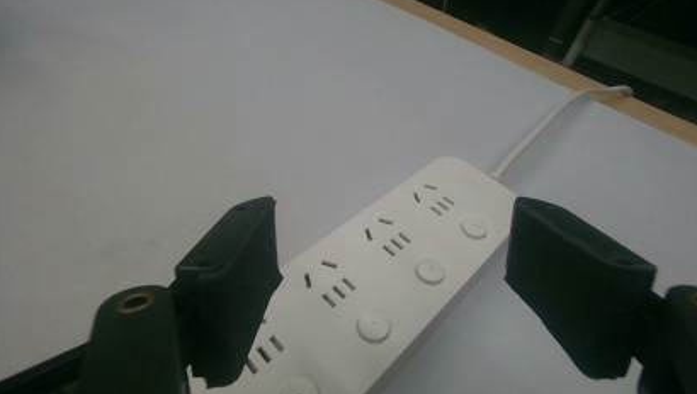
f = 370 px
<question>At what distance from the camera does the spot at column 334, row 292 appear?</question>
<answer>The range from the camera to the spot at column 334, row 292 is 173 mm.</answer>
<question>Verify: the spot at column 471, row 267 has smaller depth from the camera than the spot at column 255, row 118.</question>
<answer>yes</answer>
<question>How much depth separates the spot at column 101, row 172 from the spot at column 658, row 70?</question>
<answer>Measured from the camera, the spot at column 658, row 70 sits behind the spot at column 101, row 172 by 975 mm.</answer>
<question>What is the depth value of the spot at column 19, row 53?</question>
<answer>The spot at column 19, row 53 sits 326 mm from the camera.</answer>
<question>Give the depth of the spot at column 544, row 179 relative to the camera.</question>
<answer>Relative to the camera, the spot at column 544, row 179 sits at a depth of 293 mm.</answer>
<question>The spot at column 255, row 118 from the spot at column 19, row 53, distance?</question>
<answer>Between the spot at column 255, row 118 and the spot at column 19, row 53, the distance is 224 mm.</answer>
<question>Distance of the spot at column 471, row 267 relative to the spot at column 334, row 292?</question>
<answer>The vector from the spot at column 334, row 292 to the spot at column 471, row 267 has a length of 73 mm.</answer>
